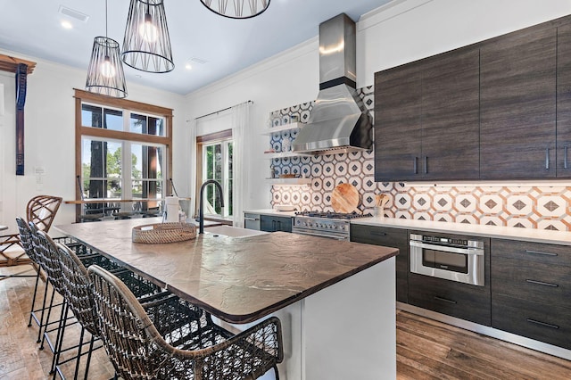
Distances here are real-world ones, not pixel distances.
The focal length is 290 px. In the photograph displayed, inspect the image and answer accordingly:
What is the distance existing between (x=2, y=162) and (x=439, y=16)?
6173 mm

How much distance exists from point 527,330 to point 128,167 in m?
6.21

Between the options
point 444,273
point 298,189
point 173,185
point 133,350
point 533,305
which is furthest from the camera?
point 173,185

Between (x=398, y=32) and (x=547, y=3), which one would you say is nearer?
(x=547, y=3)

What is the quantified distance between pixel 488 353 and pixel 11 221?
614 cm

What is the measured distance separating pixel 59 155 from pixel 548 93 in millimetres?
6317

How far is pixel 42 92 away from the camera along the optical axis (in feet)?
15.5

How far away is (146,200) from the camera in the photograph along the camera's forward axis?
5625 mm

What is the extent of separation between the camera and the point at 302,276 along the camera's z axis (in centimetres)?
117

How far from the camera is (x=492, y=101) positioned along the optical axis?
2408mm

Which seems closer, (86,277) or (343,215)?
(86,277)

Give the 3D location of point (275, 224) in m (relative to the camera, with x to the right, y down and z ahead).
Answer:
(-0.14, 0.46, 3.90)

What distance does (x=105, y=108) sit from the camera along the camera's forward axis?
216 inches

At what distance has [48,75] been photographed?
4.78m

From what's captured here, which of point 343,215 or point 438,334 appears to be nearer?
point 438,334

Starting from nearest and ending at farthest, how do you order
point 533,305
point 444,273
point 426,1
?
point 533,305 → point 444,273 → point 426,1

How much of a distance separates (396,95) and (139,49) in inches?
93.3

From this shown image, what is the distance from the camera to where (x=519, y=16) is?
2582 mm

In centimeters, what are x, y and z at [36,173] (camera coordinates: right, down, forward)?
(-397, -26, 467)

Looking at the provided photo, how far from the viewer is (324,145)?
3383mm

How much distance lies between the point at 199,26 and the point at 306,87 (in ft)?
5.24

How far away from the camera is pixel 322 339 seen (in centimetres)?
115

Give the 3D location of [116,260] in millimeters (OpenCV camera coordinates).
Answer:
(-866, 359, 1503)
